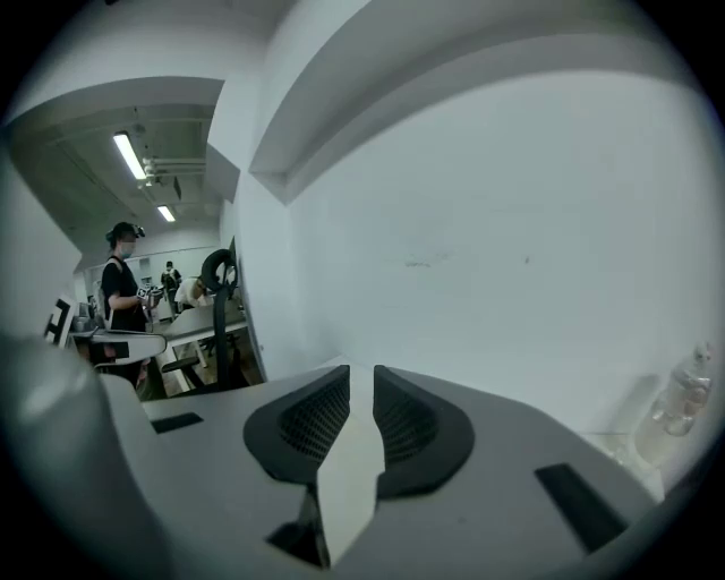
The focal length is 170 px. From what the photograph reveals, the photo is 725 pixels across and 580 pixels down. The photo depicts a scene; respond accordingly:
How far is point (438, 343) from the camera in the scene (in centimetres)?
28.6

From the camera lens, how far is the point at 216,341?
1.430ft

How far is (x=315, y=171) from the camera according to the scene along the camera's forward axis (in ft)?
1.487

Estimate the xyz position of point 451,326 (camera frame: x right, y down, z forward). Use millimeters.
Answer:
(147, 68, 265)

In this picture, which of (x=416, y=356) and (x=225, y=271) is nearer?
(x=416, y=356)

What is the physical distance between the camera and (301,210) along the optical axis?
54.5 centimetres

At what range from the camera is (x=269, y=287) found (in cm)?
62.2

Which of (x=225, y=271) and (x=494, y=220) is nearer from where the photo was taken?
(x=494, y=220)

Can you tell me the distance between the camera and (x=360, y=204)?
0.356 metres

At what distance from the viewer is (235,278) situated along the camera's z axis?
0.638m

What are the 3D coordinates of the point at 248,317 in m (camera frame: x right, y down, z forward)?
(-0.509, 0.139, 0.669)

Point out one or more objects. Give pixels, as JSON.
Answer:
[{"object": "clear plastic bottle", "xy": [677, 400]}]

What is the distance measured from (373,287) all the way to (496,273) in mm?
238

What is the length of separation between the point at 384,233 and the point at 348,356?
1.218 feet

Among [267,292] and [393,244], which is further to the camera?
[267,292]

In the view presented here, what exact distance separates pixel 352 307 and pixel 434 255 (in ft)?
0.815

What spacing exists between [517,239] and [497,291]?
0.076 metres

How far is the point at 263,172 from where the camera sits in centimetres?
55.5
